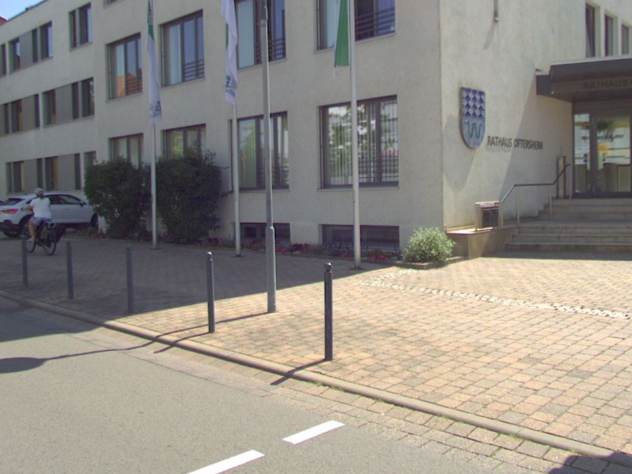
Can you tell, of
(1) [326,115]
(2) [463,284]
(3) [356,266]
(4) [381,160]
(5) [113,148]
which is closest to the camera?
(2) [463,284]

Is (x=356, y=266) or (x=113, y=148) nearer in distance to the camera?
(x=356, y=266)

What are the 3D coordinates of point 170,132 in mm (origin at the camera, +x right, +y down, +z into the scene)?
(-4584, -3198, 18993)

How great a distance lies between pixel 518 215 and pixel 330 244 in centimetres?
439

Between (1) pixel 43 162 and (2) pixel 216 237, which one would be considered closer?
(2) pixel 216 237

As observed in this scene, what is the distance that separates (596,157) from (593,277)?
28.0 feet

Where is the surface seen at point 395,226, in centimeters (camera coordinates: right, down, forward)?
(172, -21, 1325)

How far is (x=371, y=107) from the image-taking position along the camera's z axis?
45.9 feet

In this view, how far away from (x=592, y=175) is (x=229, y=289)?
39.8 feet

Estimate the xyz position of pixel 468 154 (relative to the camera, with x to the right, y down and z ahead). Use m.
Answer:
(3.29, -1.74, 13.15)

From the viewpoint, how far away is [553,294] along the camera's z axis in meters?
8.79

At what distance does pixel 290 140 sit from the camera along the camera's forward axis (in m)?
15.2

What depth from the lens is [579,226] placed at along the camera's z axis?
13863mm

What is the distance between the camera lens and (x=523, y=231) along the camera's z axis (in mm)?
13900

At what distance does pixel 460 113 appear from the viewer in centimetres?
1281

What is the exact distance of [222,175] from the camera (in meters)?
17.0

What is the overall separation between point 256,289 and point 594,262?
656cm

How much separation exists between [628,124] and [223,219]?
14.4 metres

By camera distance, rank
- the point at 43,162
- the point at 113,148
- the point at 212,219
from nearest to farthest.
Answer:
the point at 212,219 < the point at 113,148 < the point at 43,162

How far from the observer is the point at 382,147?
45.0 feet

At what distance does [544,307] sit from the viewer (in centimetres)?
794

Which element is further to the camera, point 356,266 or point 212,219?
point 212,219

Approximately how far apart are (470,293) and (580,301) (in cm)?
150
